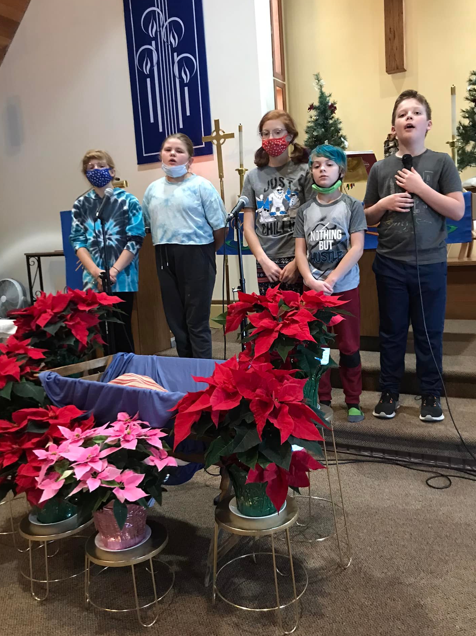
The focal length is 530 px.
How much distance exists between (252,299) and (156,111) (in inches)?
146

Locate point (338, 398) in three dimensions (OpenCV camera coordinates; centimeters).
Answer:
(52, 41, 276)

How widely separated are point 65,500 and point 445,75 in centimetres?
478

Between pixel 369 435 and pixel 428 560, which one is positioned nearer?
pixel 428 560

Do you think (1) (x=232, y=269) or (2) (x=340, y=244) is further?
(1) (x=232, y=269)

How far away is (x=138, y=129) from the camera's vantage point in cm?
482

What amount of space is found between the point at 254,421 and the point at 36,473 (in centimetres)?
61

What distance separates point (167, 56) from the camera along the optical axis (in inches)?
181

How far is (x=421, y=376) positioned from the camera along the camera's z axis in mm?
2307

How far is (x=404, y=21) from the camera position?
475 cm

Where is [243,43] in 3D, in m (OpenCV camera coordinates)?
(0.05, -2.20, 4.27)

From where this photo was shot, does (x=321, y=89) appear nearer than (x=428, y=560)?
No

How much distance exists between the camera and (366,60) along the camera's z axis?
4.98m

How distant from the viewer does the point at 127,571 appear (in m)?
1.66

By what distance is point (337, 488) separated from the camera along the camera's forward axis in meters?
2.11

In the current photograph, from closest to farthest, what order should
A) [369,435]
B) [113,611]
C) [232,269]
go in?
[113,611] < [369,435] < [232,269]

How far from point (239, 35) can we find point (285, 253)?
9.11 feet

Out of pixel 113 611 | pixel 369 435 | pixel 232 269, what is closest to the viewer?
pixel 113 611

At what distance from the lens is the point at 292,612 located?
1412 mm

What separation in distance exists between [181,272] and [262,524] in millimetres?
1483

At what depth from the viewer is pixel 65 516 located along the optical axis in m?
1.60

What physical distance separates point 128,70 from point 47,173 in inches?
54.0

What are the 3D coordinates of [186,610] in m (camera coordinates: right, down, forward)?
(-0.14, 0.79, 1.46)
